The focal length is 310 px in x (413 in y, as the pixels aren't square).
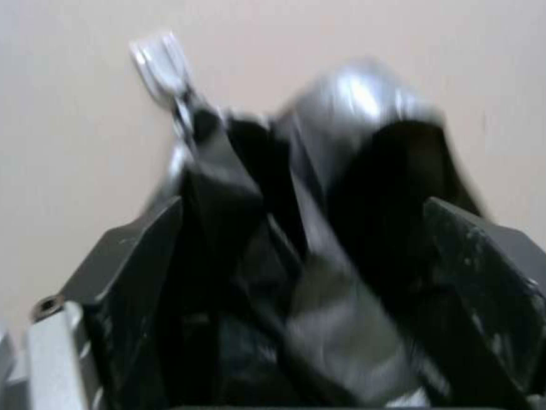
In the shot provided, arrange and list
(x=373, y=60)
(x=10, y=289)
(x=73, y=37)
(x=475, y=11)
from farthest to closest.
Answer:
(x=475, y=11)
(x=373, y=60)
(x=73, y=37)
(x=10, y=289)

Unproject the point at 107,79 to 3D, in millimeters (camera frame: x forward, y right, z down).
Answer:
(266, -144, -82)

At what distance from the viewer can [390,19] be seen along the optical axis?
1.372 ft

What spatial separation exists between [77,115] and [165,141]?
7.0 cm

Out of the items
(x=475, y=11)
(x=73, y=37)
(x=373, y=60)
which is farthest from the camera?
(x=475, y=11)

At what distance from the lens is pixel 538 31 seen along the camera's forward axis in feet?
1.90

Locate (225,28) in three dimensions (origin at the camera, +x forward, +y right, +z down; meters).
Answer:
(0.318, -0.050, -0.138)

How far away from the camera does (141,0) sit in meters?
0.29

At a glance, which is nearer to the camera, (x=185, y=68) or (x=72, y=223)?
(x=72, y=223)

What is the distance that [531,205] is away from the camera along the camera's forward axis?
18.46 inches

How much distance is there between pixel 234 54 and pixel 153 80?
8.5 centimetres

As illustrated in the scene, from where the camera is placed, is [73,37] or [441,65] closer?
[73,37]

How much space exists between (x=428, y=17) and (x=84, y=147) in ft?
1.54

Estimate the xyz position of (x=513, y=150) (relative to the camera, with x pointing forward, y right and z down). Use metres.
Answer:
(0.476, 0.379, -0.064)

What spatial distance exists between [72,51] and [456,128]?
466 mm

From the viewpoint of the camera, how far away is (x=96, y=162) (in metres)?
0.25

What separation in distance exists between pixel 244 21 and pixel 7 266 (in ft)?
0.87

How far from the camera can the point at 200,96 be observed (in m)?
0.29

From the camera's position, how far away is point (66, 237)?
0.23 metres

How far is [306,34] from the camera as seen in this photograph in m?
0.36

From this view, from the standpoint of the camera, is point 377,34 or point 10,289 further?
point 377,34

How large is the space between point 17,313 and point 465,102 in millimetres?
549

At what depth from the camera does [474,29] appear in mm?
496
